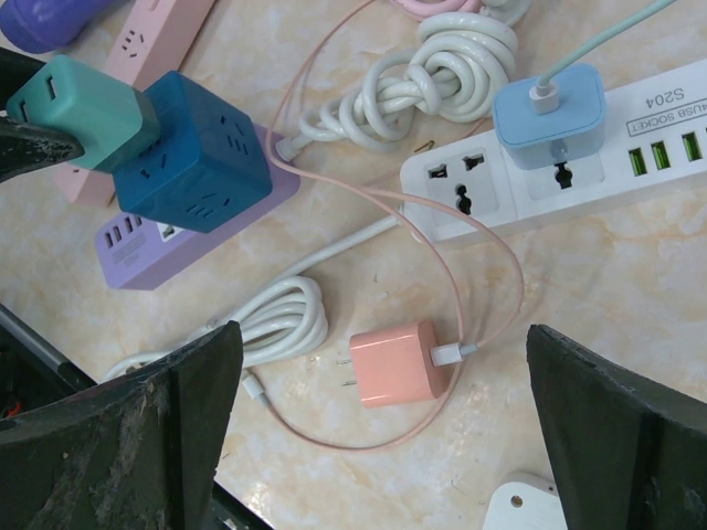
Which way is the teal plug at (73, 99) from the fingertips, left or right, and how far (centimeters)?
Estimate: 13 centimeters to the left.
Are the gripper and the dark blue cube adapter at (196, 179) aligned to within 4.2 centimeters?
no
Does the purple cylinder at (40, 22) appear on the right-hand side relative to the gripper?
no
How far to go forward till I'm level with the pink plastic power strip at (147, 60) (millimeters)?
The pink plastic power strip at (147, 60): 254 millimeters.
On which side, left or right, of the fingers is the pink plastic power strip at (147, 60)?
The pink plastic power strip at (147, 60)? left.
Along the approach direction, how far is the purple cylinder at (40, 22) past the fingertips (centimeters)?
I'd say 32 centimeters.
